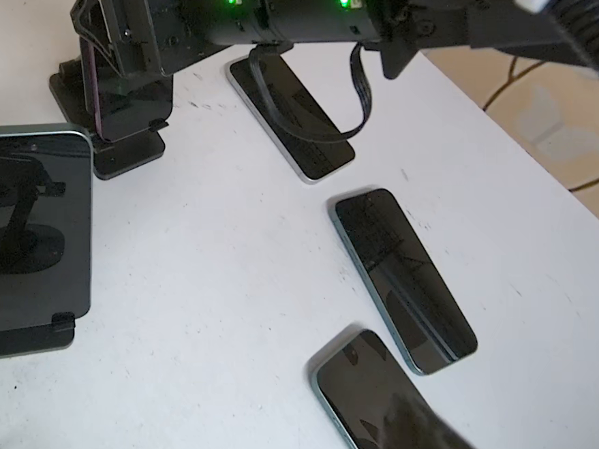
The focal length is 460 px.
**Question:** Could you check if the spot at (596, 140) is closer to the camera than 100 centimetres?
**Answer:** Yes

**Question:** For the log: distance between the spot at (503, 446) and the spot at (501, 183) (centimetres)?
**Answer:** 25.1 centimetres

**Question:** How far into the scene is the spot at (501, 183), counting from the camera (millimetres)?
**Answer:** 576 millimetres

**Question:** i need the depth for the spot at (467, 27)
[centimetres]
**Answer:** 16.7 centimetres

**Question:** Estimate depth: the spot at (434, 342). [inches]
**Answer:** 17.2 inches

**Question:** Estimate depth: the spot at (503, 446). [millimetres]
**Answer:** 437 millimetres

